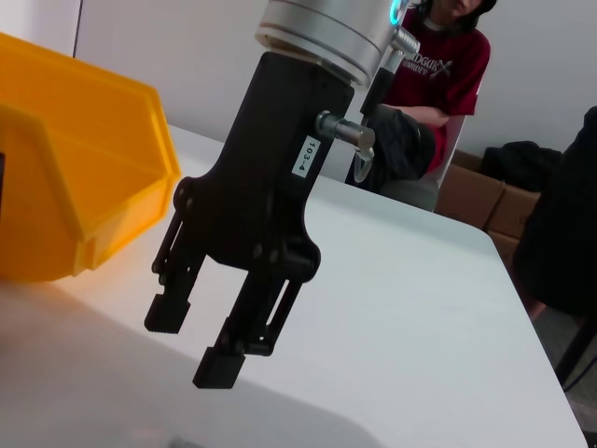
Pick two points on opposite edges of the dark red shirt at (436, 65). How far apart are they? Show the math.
Real span ≈ 28.1 cm
Edges: (410, 59), (482, 77)
Apparent span = √((482 − 410)² + (77 − 59)²) = 74 px
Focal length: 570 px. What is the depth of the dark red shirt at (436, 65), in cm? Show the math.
Distance from the camera = focal length × real span ÷ apparent span = 570 × 28.1 ÷ 74 = 216.4 cm
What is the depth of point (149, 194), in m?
0.418
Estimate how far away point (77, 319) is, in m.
0.361
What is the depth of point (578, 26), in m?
2.581
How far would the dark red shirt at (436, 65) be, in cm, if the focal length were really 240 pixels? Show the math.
Distance from the camera = focal length × real span ÷ apparent span = 240 × 28.1 ÷ 74 = 91.1 cm
